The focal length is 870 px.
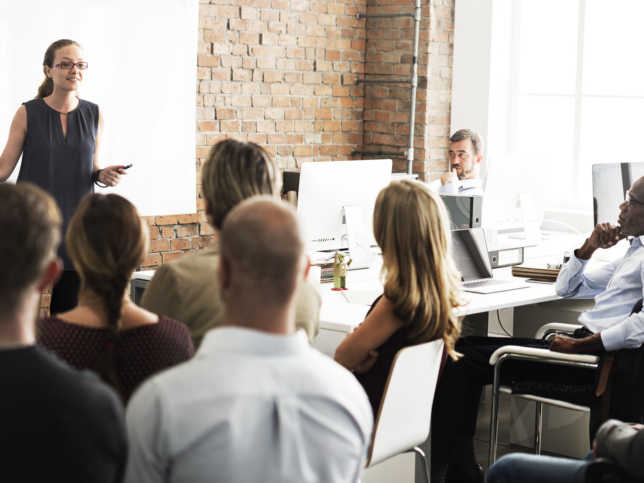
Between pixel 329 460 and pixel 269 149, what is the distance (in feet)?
15.4

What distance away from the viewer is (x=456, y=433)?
9.43 feet

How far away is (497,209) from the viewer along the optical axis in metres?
4.47

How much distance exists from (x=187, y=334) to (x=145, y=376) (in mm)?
116

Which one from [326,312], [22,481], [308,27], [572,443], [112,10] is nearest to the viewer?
[22,481]

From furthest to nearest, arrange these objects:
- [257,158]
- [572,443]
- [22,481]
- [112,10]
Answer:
[112,10]
[572,443]
[257,158]
[22,481]

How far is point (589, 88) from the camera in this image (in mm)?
6297

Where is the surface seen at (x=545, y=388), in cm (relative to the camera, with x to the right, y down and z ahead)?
(75, 50, 292)

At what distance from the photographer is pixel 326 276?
12.0ft

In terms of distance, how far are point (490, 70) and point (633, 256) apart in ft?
12.2

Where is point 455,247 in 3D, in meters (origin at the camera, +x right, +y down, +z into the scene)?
(0.55, 0.03, 3.61)

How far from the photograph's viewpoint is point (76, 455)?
1109 millimetres

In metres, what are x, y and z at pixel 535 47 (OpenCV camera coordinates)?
(1.61, -1.46, 6.51)

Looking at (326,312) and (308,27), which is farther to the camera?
(308,27)

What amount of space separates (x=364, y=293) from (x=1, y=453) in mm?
2197

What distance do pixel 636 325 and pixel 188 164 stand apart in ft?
10.8

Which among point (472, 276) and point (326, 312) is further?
point (472, 276)

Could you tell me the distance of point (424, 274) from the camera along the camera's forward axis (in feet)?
7.37

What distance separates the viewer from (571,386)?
2.91 meters

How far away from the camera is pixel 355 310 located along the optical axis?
2963 mm

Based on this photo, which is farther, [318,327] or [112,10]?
[112,10]

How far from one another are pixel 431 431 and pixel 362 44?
13.3 ft

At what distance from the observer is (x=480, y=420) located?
402 cm
